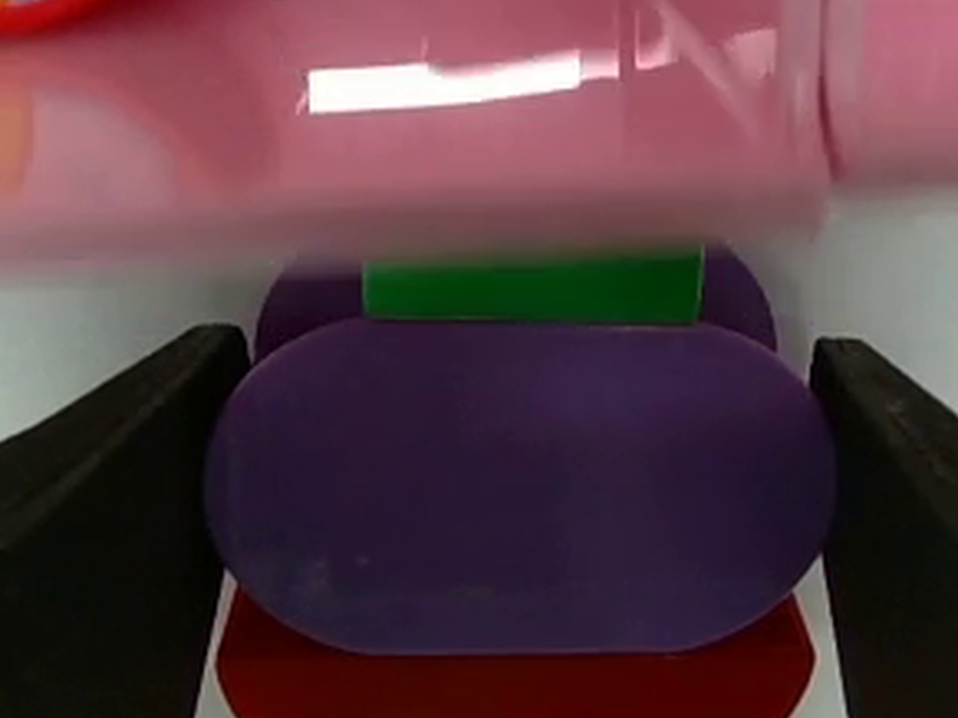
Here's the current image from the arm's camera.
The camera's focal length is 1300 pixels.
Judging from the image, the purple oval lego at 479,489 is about 0.061 metres long.
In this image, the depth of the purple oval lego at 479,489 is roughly 0.125 metres.
